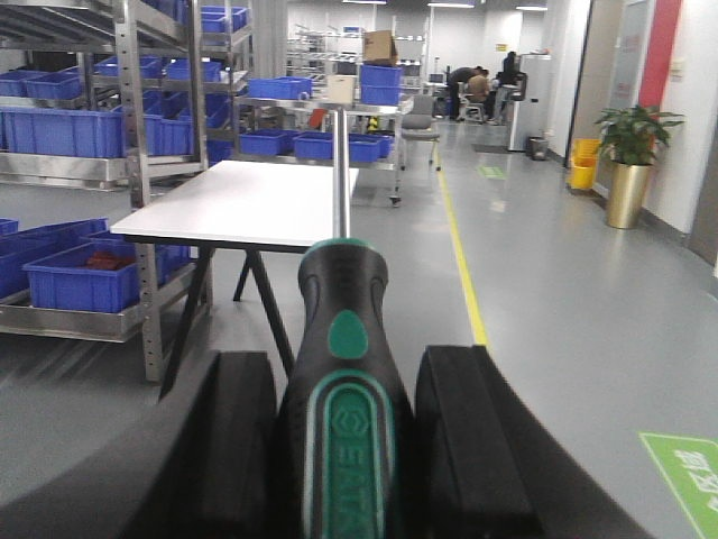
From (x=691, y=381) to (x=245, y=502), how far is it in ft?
8.652

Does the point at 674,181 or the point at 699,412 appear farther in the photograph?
the point at 674,181

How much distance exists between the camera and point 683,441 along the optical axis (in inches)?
74.20

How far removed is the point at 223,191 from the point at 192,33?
0.670 meters

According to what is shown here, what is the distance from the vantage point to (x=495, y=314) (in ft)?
8.979

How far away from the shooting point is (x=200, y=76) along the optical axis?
226.7 centimetres

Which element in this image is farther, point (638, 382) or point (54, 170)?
point (638, 382)

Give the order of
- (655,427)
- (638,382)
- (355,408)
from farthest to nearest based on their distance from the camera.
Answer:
(638,382)
(655,427)
(355,408)

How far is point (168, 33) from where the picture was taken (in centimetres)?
200.2

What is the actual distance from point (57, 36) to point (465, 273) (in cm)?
234.2

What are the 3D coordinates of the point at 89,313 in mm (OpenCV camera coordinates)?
(-848, 223, 1829)

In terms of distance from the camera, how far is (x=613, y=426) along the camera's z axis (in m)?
1.947

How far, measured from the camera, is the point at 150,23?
1.810 m

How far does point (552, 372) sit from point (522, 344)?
230 millimetres

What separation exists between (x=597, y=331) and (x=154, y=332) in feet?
6.487

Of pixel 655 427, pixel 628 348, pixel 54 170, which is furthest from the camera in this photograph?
pixel 628 348

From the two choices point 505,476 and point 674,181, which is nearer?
point 505,476

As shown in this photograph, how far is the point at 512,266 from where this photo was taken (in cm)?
339.5

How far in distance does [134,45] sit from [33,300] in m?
0.907

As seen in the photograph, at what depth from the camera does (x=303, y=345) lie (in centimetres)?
11.7

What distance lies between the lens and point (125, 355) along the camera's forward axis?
2.243 meters

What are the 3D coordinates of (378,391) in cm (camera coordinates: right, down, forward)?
(0.5, 2.5, 9.4)

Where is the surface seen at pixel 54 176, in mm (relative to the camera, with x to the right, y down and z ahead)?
(-887, -209, 1686)
